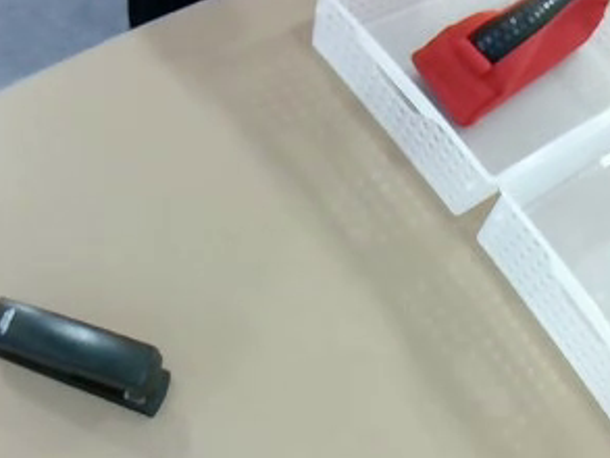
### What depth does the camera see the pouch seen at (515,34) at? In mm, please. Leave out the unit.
550

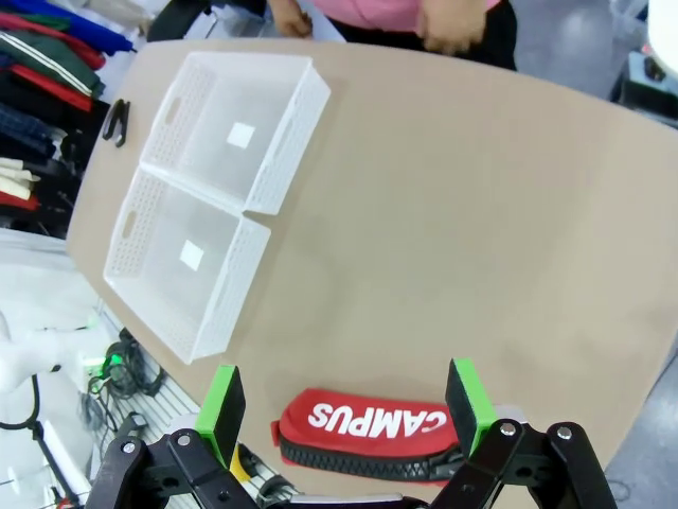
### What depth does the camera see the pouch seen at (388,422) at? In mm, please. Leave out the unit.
377

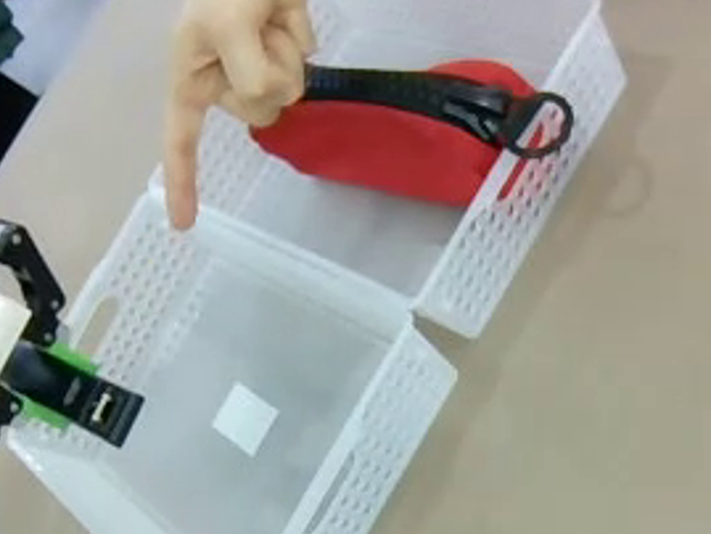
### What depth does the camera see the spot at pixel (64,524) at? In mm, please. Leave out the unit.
712

